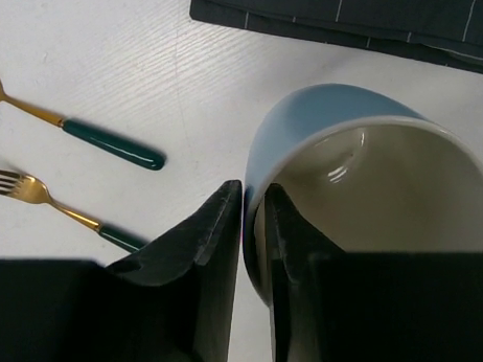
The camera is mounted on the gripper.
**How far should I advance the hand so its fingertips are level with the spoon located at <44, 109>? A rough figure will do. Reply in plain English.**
I'd say 6 inches.

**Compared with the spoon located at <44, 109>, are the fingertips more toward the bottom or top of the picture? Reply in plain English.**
The fingertips are nearer the bottom of the picture than the spoon located at <44, 109>.

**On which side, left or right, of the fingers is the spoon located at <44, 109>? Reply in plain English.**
Left, as far as I can tell.

